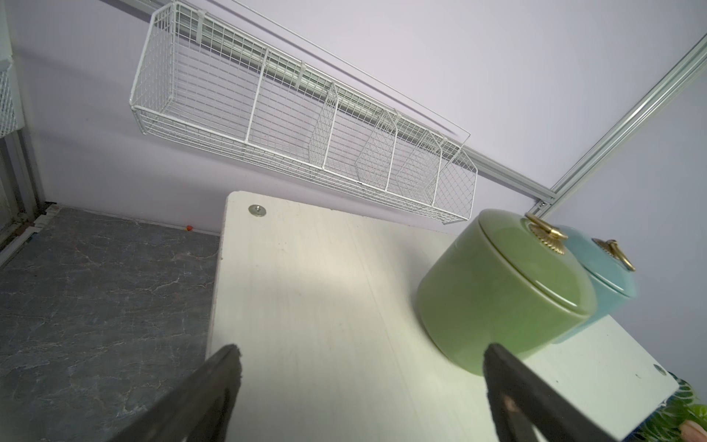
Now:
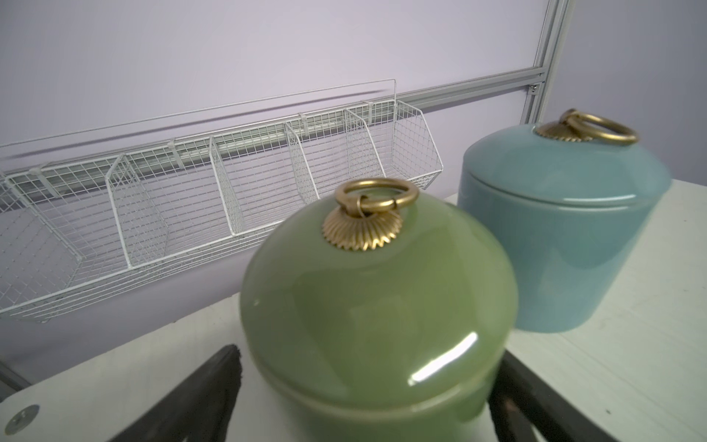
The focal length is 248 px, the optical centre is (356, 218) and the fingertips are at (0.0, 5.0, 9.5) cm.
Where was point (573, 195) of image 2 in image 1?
[602, 276]
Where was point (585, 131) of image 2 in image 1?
[616, 253]
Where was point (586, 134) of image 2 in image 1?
[617, 255]
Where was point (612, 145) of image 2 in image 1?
[624, 266]
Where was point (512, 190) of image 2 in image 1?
[575, 258]
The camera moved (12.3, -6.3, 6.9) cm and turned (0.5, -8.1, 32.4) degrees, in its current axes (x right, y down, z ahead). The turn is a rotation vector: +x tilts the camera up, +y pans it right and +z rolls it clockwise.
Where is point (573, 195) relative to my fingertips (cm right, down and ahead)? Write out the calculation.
Same point in image 1: (602, 276)
Lens distortion: small
Without the rotation = (602, 276) rotated by (-0.5, 8.1, -32.4) degrees = (674, 112)
Disparity in x = 674 − 573 = 101 px
Pixels from centre = 674 − 356 = 318 px
Depth = (focal length × move right − pixels from centre × move ahead) / disparity = (248 × 12.3 − 318 × 6.9) / 101 = (3050.4 − 2194.2) / 101 = 856.2 / 101 = 8.5 cm
Right of the camera = (x − centre x) × depth / focal length = (573 − 356) × 8.5 / 248 = 7.4 cm
Down from the camera = (y − centre y) × depth / focal length = (195 − 218) × 8.5 / 248 = -0.8 cm
From the fingertips = (right, down, depth) − fingertips = (7.4, -0.8, 8.5) − (0.0, 5.0, 9.5) = (7.4, -5.8, -1.0) cm
Between the fingers? no
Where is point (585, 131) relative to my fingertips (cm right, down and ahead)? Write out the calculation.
Same point in image 1: (616, 253)
Lens distortion: small
Without the rotation = (616, 253) rotated by (-0.5, 8.1, -32.4) degrees = (674, 80)
Disparity in x = 674 − 585 = 89 px
Pixels from centre = 674 − 356 = 318 px
Depth = (focal length × move right − pixels from centre × move ahead) / disparity = (248 × 12.3 − 318 × 6.9) / 89 = (3050.4 − 2194.2) / 89 = 856.2 / 89 = 9.6 cm
Right of the camera ≈ 8.8 cm
Down from the camera ≈ -3.2 cm
From the fingertips = (right, down, depth) − fingertips = (8.8, -3.2, 9.6) − (0.0, 5.0, 9.5) = (8.8, -8.2, 0.1) cm
Between the fingers? no
